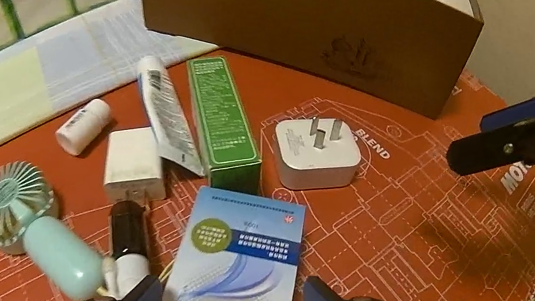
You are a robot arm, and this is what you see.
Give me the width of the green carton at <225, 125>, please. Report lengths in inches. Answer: 1.2
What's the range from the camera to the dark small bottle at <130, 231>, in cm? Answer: 20.9
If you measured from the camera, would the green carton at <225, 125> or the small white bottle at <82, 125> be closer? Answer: green carton
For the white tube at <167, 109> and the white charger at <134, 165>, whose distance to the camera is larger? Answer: white tube
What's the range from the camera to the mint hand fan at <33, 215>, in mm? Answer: 210
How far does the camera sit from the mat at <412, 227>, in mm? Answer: 244
